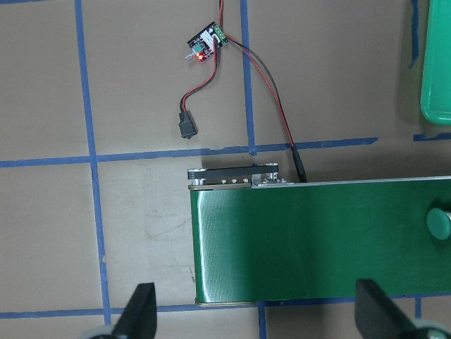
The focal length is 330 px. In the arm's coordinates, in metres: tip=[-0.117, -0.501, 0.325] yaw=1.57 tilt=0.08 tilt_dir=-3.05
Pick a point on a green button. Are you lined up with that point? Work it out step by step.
Green button: at (439, 219)
Going straight down, the gripper lands at: (240, 208)
Error right in the image ≈ 0.247 m
Error up in the image ≈ -0.018 m
Image right, in the arm's axes = (cos(yaw), sin(yaw)) = (cos(1.57), sin(1.57)) = (0.001, 1.000)
Image up, in the arm's axes = (-sin(yaw), cos(yaw)) = (-1.000, 0.001)
Move = error right * image right + error up * image up = 0.247 * (0.001, 1.000) + (-0.018) * (-1.000, 0.001) = (0.018, 0.247) m
Goal = tip + move = (-0.117, -0.501) + (0.018, 0.247) = (-0.099, -0.254) m
Distance to move = sqrt(0.018^2 + 0.247^2) = 0.248 m
Lined up (within 0.02 m)? 0.248 >= 0.02, so no
